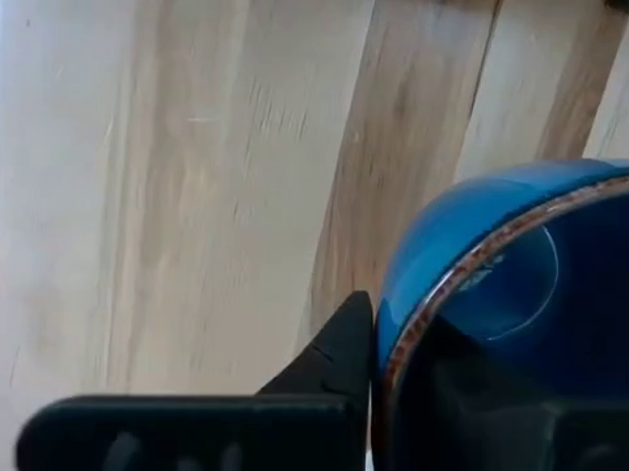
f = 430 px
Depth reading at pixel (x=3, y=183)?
179 mm

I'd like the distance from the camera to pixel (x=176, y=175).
169 mm

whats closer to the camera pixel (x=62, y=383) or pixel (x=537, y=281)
pixel (x=537, y=281)

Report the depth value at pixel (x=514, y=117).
150 mm

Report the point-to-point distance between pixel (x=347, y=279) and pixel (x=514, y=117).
87 mm

